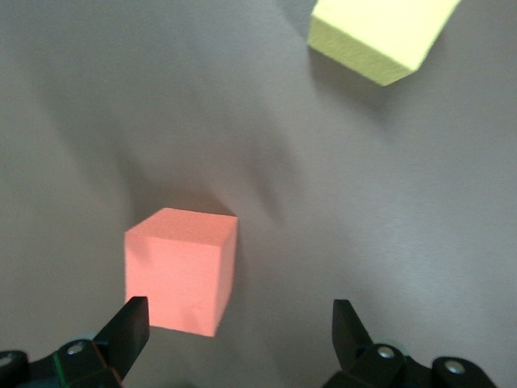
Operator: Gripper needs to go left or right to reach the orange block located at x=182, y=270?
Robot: left
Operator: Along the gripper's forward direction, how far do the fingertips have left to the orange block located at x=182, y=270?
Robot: 2.7 cm
